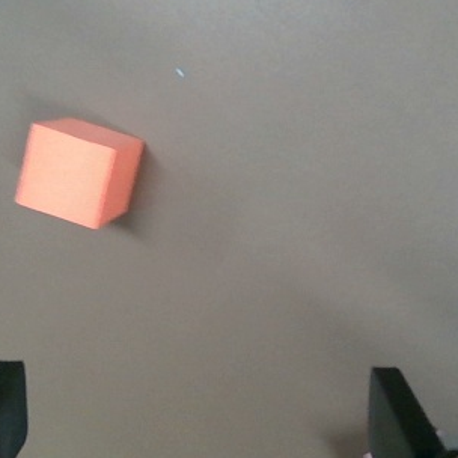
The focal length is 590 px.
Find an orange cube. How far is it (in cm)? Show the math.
Position in the image: (77, 174)
Opposite edges: (23, 157), (133, 187)
Size in pixels = √((133 − 23)² + (187 − 157)²) = 114 px
Real size ≈ 8.4 cm
Distance = focal length × real size / size in pixels = 590 × 8.4 / 114 = 43.5 cm
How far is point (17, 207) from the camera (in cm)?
48.3
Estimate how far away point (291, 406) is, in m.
0.466
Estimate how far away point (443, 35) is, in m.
0.402
